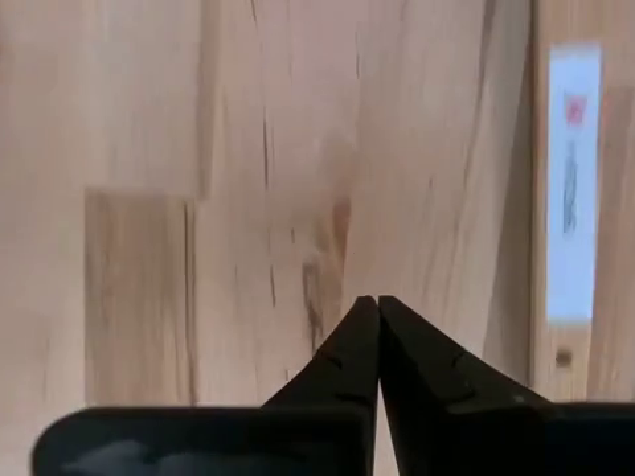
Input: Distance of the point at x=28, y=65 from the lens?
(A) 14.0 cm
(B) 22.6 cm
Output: A
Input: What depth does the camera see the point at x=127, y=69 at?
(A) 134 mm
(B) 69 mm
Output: A
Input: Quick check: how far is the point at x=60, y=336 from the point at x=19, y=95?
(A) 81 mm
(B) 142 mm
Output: A
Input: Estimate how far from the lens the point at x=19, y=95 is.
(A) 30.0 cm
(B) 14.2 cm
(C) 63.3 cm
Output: B
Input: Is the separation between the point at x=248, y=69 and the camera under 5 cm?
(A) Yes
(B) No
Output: B
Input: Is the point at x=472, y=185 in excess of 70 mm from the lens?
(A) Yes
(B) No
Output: A
